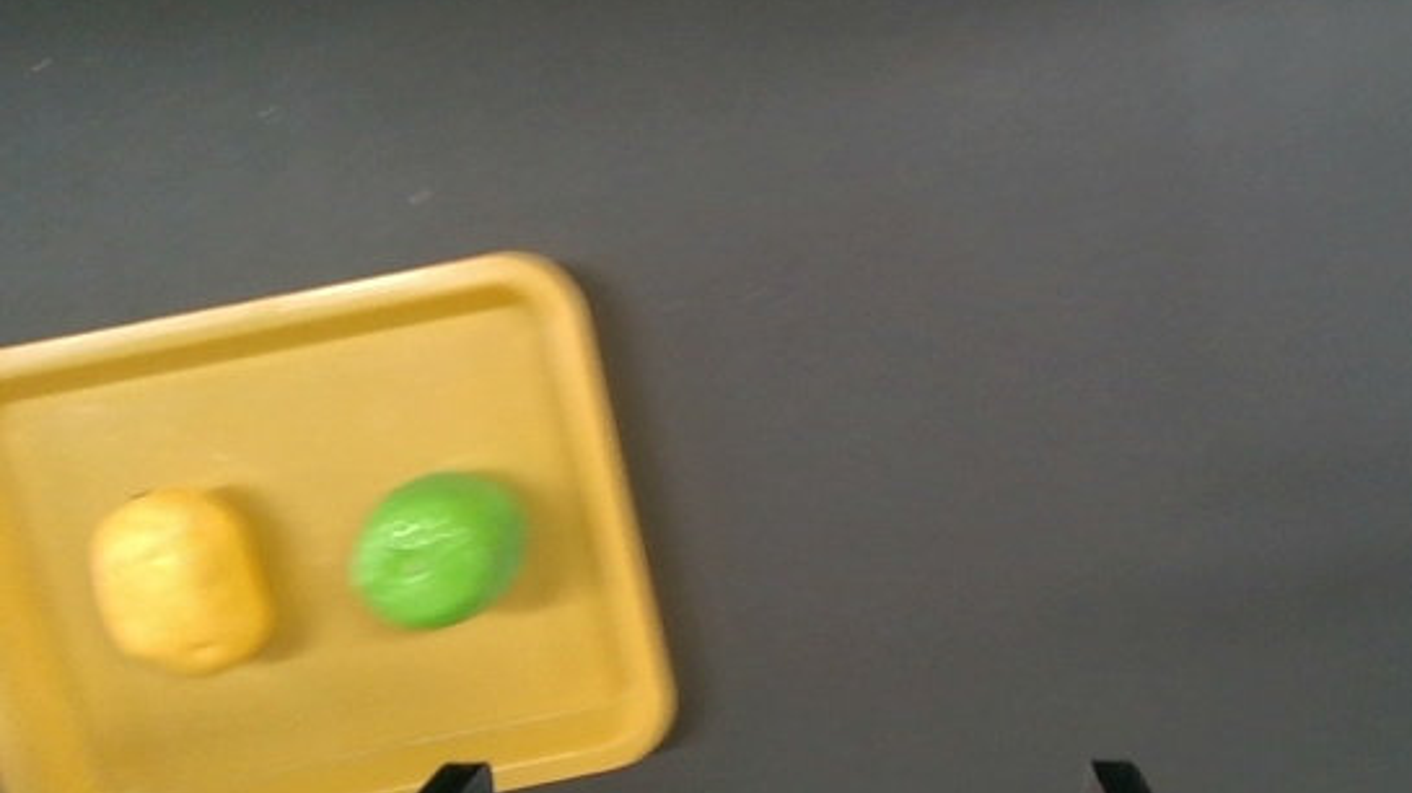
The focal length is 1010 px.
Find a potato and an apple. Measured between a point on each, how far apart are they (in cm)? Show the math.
Potato: pixel (180, 576), depth: about 46.7 cm
Apple: pixel (436, 550), depth: about 45.9 cm
Offset across the image: about 12.6 cm
Depth offset = 46.7 - 45.9 = 0.8 cm
Total distance = sqrt(offset across the image^2 + depth offset^2) = sqrt(12.6^2 + 0.8^2) = 12.6 cm
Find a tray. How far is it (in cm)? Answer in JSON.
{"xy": [340, 755], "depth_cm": 52.6}
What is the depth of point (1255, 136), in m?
0.52
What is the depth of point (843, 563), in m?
0.53
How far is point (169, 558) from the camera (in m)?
0.47
